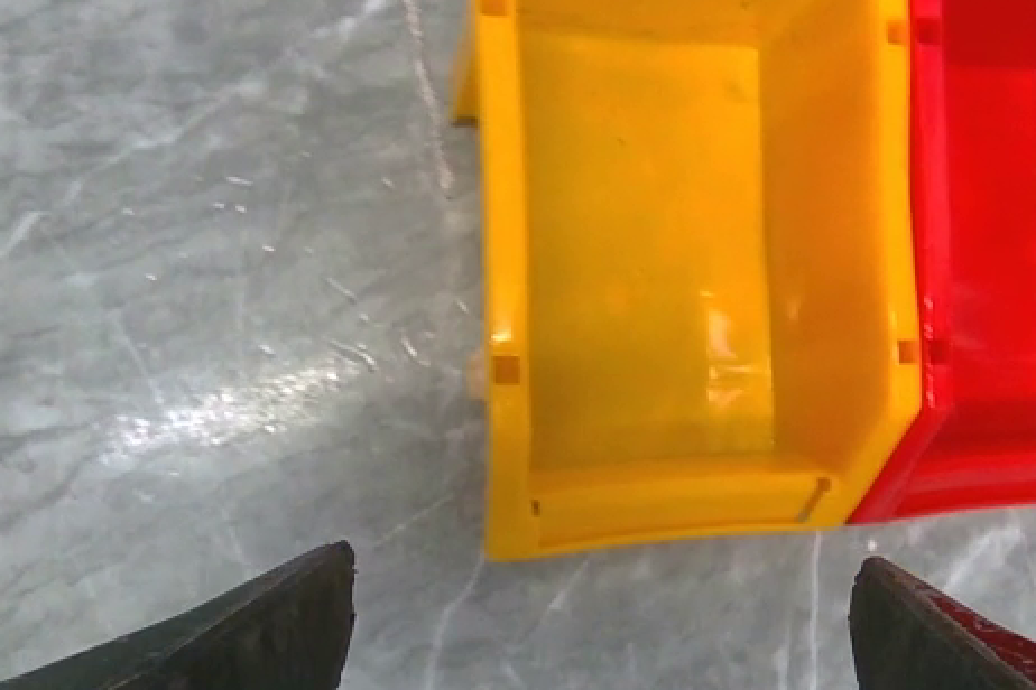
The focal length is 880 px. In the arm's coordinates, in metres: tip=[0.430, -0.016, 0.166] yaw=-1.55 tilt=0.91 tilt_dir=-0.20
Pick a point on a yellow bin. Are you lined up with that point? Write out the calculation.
Yellow bin: pixel (689, 92)
Where the gripper would land if lowered vertically: (513, 527)
Gap right in the picture ≈ 0.065 m
Gap up in the picture ≈ 0.149 m
Picture right, in the arm's axes = (cos(yaw), sin(yaw)) = (cos(-1.55), sin(-1.55)) = (0.021, -1.000)
Picture up, in the arm's axes = (-sin(yaw), cos(yaw)) = (1.000, 0.021)
Move = gap right × picture right + gap up × picture up = 0.065 × (0.021, -1.000) + 0.149 × (1.000, 0.021) = (0.150, -0.062) m
Goal = tip + move = (0.430, -0.016) + (0.150, -0.062) = (0.580, -0.078) m
Distance to move = √(0.150² + (-0.062)²) = 0.162 m
Lined up (within 0.02 m)? 0.162 ≥ 0.02, so no
